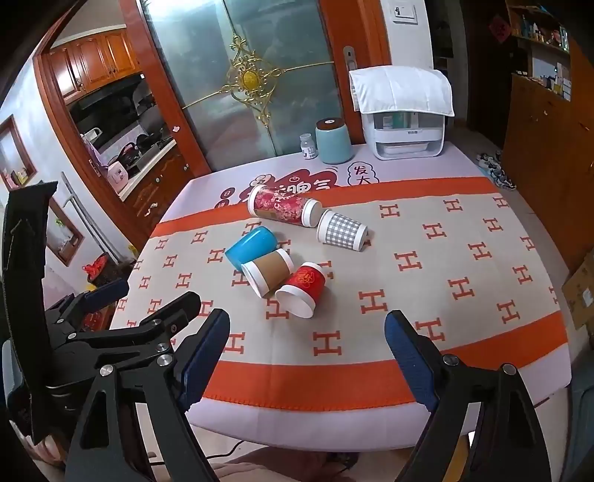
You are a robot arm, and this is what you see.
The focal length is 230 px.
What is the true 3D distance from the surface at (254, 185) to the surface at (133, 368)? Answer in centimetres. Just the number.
70.3
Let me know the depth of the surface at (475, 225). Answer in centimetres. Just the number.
41.7
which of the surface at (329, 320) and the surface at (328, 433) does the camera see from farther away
surface at (329, 320)
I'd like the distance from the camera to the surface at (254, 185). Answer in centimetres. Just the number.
71.1
